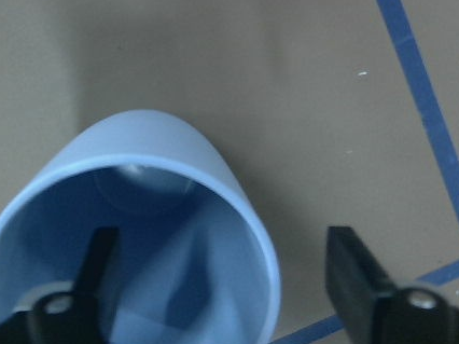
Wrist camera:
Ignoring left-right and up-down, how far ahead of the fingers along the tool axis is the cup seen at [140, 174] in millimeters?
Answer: 75 mm
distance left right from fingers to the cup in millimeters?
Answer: Left 35 mm
